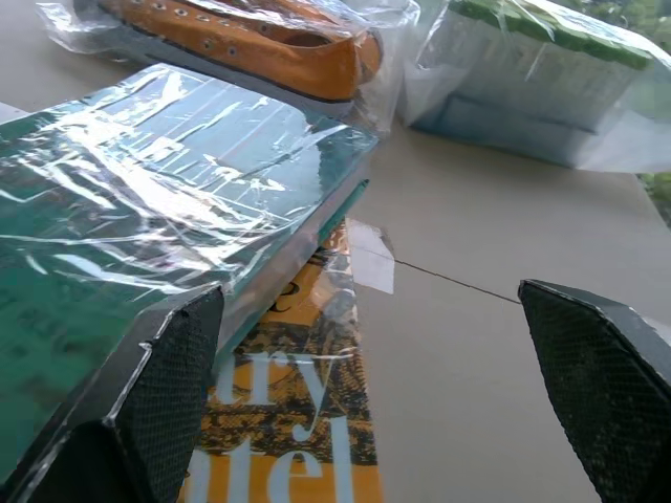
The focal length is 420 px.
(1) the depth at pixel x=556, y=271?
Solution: 10.4 inches
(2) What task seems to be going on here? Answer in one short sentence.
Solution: The gripper seems to be reaching in to pick up one of the plastic-wrapped items on the surface.
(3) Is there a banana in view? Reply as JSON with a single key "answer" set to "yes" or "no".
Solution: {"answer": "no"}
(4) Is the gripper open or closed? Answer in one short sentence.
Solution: The gripper is open.
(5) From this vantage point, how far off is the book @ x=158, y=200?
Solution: 6.1 inches
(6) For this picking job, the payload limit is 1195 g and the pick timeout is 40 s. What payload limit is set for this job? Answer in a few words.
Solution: 1195 g
